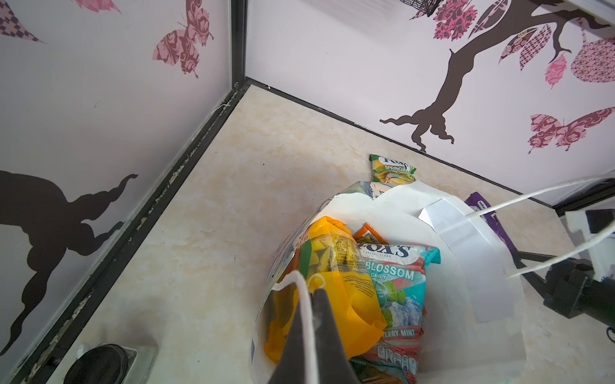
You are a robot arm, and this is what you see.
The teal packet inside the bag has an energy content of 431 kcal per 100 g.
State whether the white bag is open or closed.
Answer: Open
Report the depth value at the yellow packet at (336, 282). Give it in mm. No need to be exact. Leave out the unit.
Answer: 195
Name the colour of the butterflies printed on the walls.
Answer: Pink
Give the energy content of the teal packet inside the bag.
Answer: 431 kcal per 100 g
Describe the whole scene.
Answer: An open white bag holding several colourful packets sits on a beige, marble-look surface, with a small green and yellow packet lying just behind it. Pale walls printed with dark tree trunks, pink leaves and butterflies meet at a corner behind the surface. Part of a dark mechanical device shows at the right edge, and a round black object is at the lower left.
